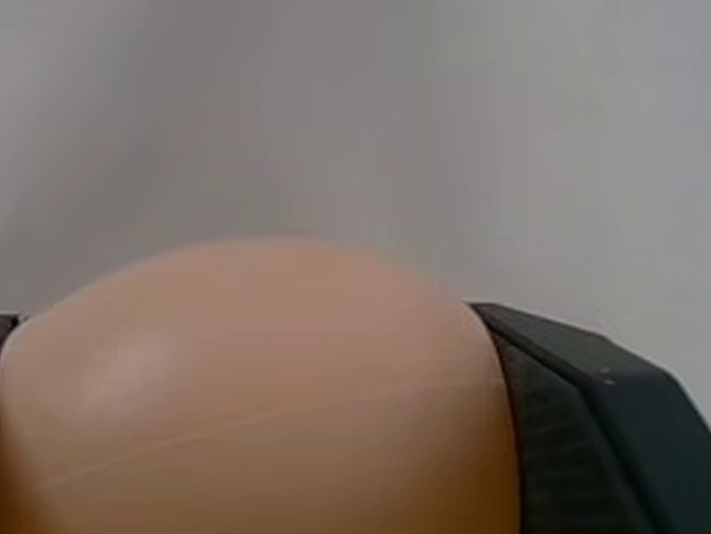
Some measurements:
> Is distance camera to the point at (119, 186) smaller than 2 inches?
no
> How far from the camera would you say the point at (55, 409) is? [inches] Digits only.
3.0
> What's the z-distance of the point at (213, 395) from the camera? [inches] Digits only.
3.0
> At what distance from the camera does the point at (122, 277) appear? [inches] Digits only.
3.5
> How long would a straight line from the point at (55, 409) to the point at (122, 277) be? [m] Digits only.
0.016
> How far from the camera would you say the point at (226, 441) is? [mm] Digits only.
75
